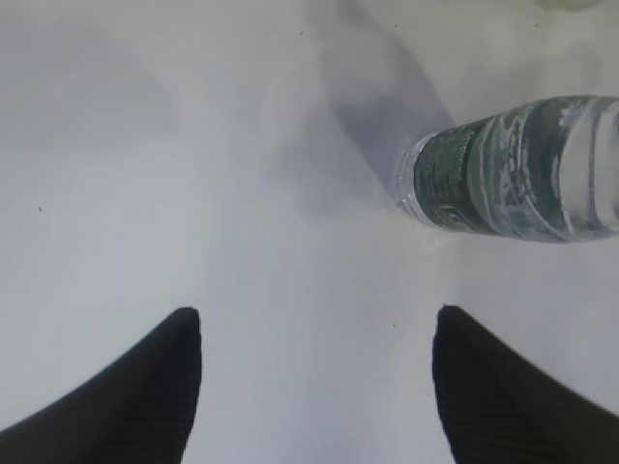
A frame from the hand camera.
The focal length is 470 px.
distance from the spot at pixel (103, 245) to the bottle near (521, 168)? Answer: Approx. 7.8 inches.
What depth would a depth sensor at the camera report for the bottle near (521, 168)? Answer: Approx. 6.9 inches.
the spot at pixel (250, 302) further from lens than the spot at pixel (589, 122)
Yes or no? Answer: Yes.
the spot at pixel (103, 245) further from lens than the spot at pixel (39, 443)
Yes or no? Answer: Yes.
